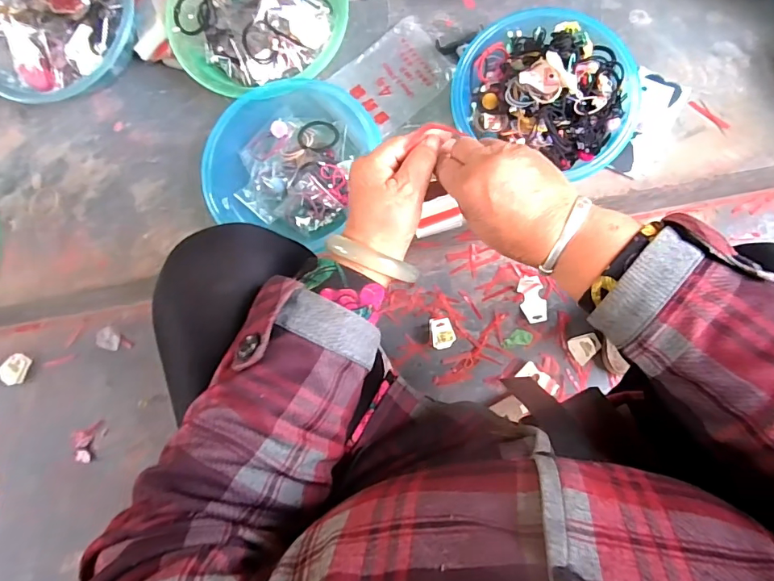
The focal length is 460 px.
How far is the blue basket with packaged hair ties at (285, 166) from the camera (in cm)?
61.0
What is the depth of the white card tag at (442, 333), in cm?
77.3
